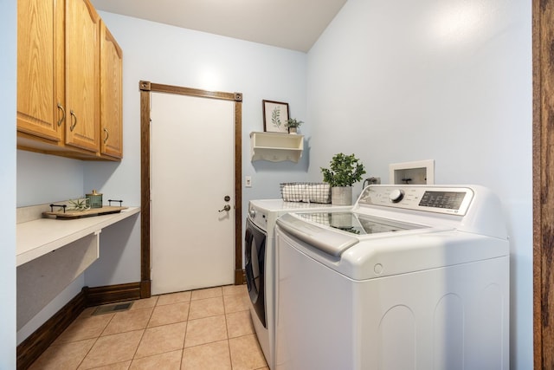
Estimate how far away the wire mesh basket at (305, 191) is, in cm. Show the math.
Endpoints: (281, 192), (330, 193)
Real size ~ 36.6 cm
Size in pixels = sqrt((330 - 281)**2 + (193 - 192)**2) = 49 px
Focal length ~ 220 px
Distance = focal length * real size / size in pixels = 220 * 36.6 / 49 = 164.3 cm
